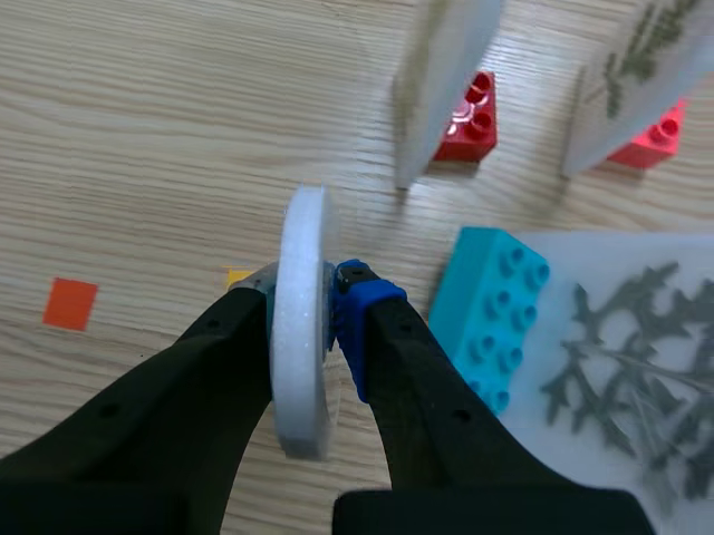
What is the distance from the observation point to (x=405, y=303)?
102mm

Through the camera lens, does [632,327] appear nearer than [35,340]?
Yes

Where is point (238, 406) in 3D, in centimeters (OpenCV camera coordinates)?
(-2.7, 3.1, 9.4)

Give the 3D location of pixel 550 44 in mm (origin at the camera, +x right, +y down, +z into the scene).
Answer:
(89, -105, 205)

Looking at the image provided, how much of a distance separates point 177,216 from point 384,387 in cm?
13.8

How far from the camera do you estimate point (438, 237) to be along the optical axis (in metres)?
0.192

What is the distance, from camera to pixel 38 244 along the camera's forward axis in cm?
18.6

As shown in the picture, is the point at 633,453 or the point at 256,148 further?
the point at 256,148

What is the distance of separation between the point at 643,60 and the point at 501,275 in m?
0.087

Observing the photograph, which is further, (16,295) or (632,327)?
(16,295)

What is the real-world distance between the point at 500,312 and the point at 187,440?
4.40 inches

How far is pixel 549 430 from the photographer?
5.82 inches

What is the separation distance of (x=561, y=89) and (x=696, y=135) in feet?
0.220

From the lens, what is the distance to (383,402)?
9.5 cm

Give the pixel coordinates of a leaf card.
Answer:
(298, 375)

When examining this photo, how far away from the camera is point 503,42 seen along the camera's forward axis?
8.04 inches

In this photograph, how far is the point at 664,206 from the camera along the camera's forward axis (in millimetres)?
197

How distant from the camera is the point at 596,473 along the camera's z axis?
0.435 ft
